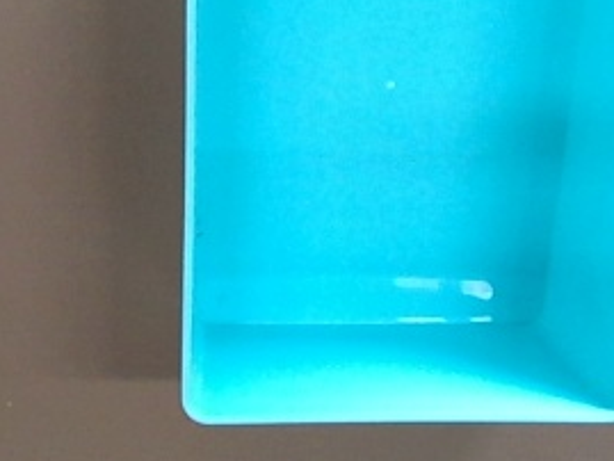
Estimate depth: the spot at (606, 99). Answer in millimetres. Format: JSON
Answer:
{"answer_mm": 517}
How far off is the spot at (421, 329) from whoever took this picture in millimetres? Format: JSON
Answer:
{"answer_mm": 578}
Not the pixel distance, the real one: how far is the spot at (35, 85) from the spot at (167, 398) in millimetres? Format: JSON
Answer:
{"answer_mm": 219}
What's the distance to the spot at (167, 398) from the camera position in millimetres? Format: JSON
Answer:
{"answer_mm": 572}
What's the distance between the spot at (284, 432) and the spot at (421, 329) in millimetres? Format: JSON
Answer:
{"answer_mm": 113}
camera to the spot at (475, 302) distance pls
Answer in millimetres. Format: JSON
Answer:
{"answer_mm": 584}
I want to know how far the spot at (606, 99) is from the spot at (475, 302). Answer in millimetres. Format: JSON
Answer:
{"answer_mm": 147}
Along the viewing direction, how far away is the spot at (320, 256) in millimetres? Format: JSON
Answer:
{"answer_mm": 557}
